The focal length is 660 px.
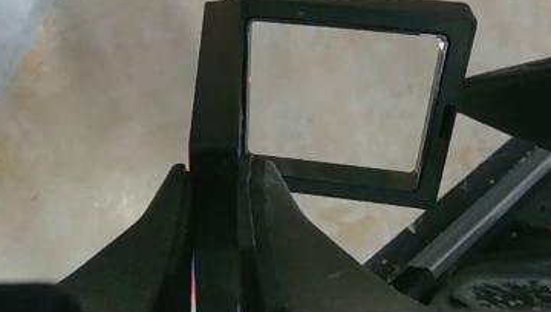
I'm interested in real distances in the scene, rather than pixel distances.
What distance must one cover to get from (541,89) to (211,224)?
143 millimetres

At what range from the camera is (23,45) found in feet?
0.97

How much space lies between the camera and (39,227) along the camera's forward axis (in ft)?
1.04

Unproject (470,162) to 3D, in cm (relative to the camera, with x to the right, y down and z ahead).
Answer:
(14.7, 0.4, 51.7)

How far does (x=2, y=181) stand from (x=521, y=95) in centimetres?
22.6

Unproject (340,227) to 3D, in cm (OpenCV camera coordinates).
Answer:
(4.1, 4.5, 43.9)

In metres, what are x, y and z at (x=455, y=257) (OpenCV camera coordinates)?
(0.130, 0.073, 0.503)

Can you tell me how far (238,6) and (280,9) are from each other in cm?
1.3

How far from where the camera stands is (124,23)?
13.10 inches

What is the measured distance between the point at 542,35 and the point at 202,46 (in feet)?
1.55

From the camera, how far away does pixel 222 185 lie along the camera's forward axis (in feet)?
0.43

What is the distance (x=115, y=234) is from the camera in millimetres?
341

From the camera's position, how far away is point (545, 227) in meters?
0.56

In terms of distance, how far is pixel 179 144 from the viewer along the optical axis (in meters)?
0.36

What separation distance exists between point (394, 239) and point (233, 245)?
35.6 centimetres

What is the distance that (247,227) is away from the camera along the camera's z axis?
0.12 metres

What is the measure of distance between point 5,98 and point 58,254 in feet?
0.27

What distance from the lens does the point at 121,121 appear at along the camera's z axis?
1.106 feet
